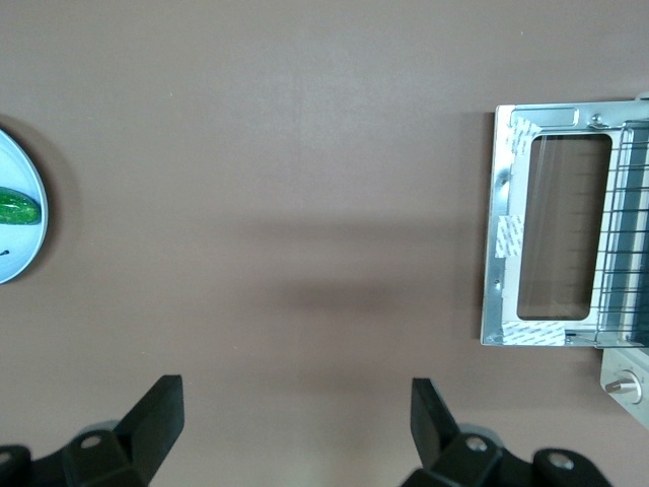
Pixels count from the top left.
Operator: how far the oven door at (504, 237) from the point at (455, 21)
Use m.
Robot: 0.256
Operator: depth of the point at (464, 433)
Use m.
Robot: 0.101
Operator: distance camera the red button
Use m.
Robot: no red button visible
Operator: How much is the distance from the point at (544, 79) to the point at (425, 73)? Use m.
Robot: 0.140
